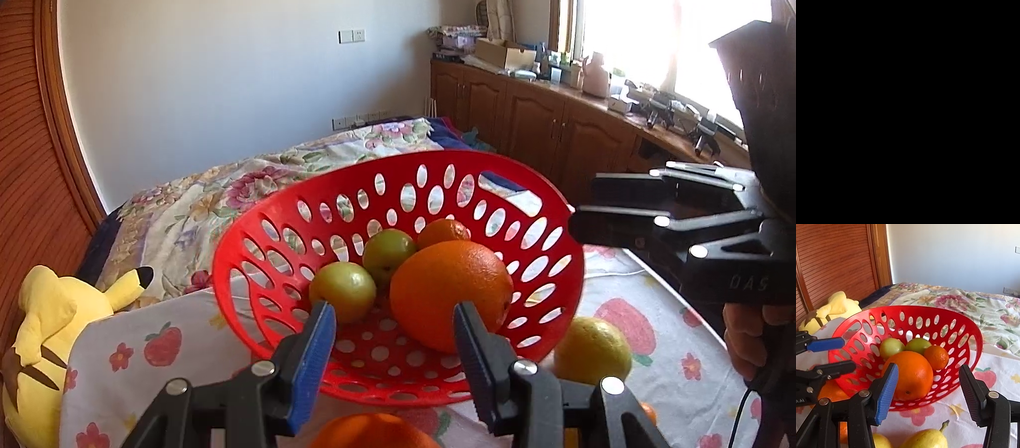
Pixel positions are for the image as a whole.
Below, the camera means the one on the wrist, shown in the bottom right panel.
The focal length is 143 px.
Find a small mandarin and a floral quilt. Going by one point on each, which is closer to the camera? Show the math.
Small mandarin: at (937, 357), depth ~ 23.6 cm
Floral quilt: at (978, 307), depth ~ 102.3 cm
Compare the depths: 23.6 < 102.3
Answer: small mandarin
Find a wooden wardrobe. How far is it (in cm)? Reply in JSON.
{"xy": [815, 256], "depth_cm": 60.4}
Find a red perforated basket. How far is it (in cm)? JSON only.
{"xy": [964, 324], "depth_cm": 24.9}
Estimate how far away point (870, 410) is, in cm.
6.3
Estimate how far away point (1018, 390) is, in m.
0.218
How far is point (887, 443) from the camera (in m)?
0.131
